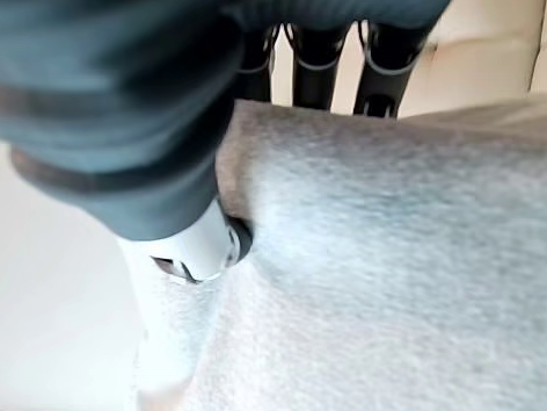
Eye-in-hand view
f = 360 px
1. Estimate depth: the spot at (542, 177). Use a full sentence.
The spot at (542, 177) is at a depth of 10.3 centimetres.
2. Estimate how far from the lens the spot at (400, 128) is. Use a full sentence.
The depth of the spot at (400, 128) is 10.6 centimetres.
3. Report the depth value at the spot at (265, 382). Use a full sentence.
Relative to the camera, the spot at (265, 382) sits at a depth of 12.7 centimetres.
